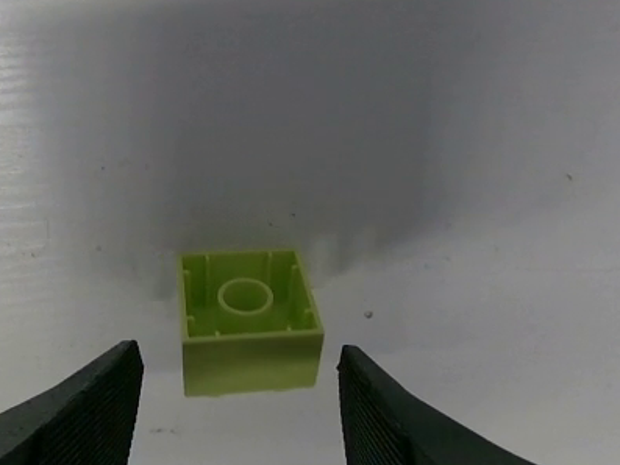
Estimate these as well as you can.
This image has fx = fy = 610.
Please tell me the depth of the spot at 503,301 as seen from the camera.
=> The range from the camera to the spot at 503,301 is 188mm.
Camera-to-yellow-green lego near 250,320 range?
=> In camera coordinates, the yellow-green lego near 250,320 has a depth of 135mm.
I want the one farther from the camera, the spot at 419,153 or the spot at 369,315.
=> Of the spot at 419,153 and the spot at 369,315, the one sitting further away is the spot at 369,315.
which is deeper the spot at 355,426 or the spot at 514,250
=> Out of the spot at 355,426 and the spot at 514,250, the one further from the camera is the spot at 514,250.
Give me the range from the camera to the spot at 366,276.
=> From where the picture was taken, the spot at 366,276 is about 170mm away.
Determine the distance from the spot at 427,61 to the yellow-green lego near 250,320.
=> A straight line from the spot at 427,61 to the yellow-green lego near 250,320 would be 68mm long.
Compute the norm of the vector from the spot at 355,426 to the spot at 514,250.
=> Straight-line distance, the spot at 355,426 to the spot at 514,250: 80mm.
